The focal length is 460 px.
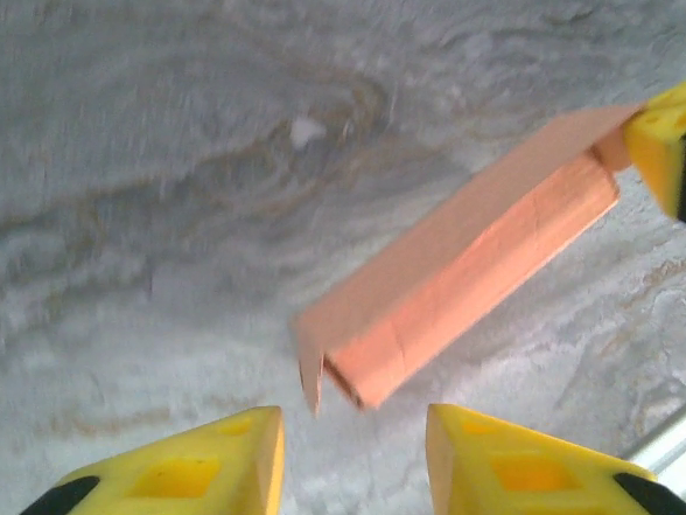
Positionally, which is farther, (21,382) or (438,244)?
(21,382)

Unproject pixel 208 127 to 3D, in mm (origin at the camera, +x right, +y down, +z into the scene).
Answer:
(-81, -78, 275)

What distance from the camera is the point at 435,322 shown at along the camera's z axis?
0.183 m

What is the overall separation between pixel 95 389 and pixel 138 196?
0.368 feet

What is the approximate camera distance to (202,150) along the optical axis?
274 mm

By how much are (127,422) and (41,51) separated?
0.218 meters

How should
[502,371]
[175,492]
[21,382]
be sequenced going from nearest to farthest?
[175,492]
[21,382]
[502,371]

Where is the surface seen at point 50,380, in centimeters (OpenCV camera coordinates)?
(-16.3, 6.8, 25.4)

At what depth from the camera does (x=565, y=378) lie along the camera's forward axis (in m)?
0.303

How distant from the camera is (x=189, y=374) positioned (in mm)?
266

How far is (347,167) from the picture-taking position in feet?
0.944

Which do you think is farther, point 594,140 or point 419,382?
point 419,382

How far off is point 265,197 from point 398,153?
0.089 meters

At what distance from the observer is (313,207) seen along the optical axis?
283 millimetres

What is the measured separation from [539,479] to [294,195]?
0.231 metres

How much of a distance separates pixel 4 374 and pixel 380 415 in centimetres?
21.5

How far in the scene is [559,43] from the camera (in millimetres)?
317

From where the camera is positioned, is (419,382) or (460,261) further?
(419,382)

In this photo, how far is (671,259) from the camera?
32.1 cm

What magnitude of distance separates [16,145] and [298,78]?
0.166 metres

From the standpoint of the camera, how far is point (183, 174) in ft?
0.891

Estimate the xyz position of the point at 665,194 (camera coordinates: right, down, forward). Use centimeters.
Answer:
(11.4, -2.2, 15.9)

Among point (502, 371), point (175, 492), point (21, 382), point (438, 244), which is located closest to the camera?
point (175, 492)
